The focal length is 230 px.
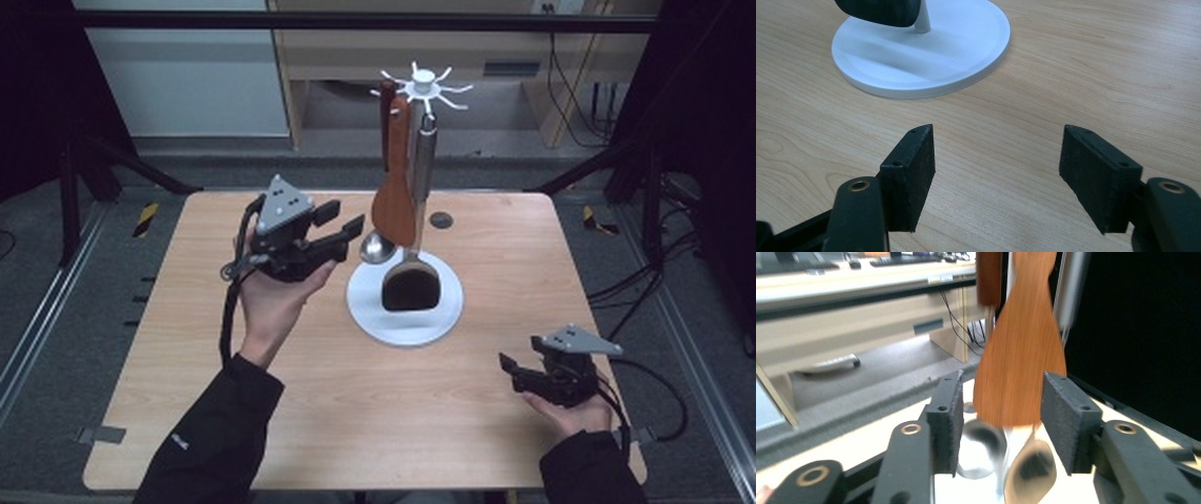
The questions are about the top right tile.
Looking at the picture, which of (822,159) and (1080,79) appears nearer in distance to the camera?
(822,159)

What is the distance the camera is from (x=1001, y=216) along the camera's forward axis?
6.04 inches

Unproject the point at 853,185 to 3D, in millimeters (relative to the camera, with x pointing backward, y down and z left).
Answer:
(-67, 18, 37)

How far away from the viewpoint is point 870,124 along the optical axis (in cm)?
20.3

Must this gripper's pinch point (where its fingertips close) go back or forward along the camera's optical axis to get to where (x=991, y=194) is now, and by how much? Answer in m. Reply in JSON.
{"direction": "forward", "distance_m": 0.050}

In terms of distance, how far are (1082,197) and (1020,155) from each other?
0.096 meters

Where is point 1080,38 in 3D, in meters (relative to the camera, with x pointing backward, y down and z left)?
(-0.275, -0.106, -0.125)

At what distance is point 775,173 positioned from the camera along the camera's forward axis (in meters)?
0.176

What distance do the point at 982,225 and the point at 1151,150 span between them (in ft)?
0.484

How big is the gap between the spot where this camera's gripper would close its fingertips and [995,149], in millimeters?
74

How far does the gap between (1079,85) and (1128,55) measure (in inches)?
3.28

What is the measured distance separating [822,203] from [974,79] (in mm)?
162

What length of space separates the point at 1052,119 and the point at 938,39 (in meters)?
0.157

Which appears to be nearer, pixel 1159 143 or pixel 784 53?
pixel 1159 143

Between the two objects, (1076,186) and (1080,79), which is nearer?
(1076,186)

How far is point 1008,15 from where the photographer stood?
0.309 meters

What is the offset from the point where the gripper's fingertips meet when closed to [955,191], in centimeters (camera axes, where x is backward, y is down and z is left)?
(-5.2, 4.1, 2.5)

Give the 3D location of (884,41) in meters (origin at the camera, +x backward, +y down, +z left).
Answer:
(-0.262, -0.097, 0.108)

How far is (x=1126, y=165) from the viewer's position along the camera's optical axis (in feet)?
0.227

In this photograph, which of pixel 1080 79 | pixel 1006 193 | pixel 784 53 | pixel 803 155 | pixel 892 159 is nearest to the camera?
pixel 892 159

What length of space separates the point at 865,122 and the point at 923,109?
0.052 meters

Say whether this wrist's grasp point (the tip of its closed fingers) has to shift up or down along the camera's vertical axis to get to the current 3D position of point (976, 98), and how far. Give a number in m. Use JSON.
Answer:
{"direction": "up", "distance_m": 0.033}

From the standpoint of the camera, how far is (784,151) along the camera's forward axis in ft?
0.616

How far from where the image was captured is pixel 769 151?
7.40 inches

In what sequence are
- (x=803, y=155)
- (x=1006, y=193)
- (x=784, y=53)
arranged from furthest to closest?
(x=784, y=53) → (x=803, y=155) → (x=1006, y=193)

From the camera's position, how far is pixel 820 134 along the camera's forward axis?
19.8 cm

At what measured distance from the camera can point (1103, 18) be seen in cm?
30.1
